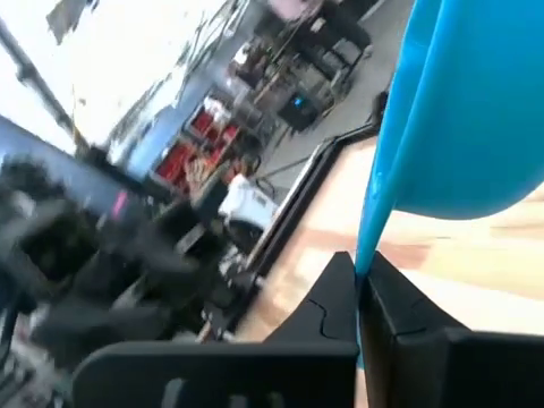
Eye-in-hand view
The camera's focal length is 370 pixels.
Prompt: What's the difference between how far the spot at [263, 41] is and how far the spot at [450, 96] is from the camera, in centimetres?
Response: roughly 456.0 centimetres

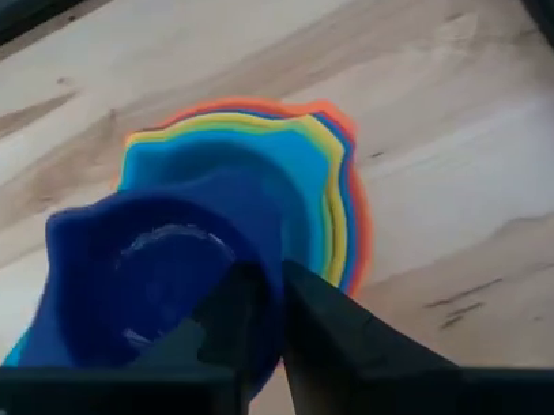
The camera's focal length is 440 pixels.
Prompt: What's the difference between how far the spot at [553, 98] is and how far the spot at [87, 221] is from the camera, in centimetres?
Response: roughly 8.5 centimetres

